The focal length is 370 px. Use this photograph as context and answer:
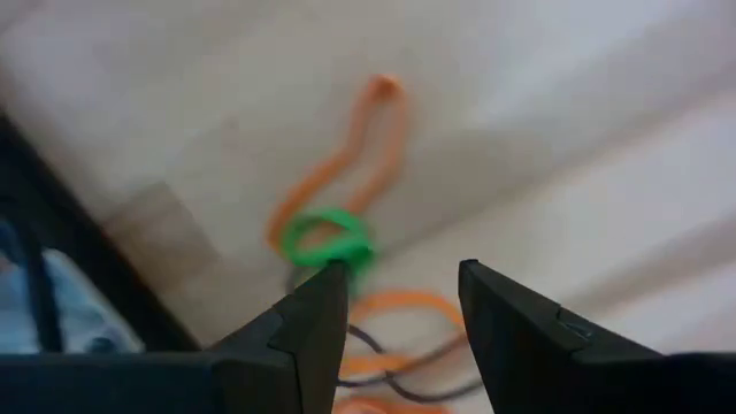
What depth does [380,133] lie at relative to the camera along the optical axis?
0.142 metres

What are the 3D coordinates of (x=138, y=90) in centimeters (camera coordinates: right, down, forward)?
(-8.6, -4.5, 13.7)

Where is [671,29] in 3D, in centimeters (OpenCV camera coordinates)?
(10.7, -6.5, 13.2)

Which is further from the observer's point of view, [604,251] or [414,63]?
[604,251]

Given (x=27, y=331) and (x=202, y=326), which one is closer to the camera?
(x=27, y=331)

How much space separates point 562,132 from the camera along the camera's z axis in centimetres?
14.2

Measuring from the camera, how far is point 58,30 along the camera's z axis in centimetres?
13.1

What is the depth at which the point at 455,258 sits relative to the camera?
0.157 metres

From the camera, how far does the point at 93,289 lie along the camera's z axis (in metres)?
0.139

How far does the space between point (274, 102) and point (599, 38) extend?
12.0 centimetres

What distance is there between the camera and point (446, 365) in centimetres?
17.3

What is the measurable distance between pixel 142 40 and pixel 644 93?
0.185 metres

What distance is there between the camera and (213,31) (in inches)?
5.16

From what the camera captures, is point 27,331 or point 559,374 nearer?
point 559,374

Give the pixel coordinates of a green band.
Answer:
(328, 239)

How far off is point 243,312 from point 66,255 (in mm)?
69

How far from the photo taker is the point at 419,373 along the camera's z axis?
0.174 m

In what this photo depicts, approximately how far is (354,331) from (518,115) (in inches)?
4.45
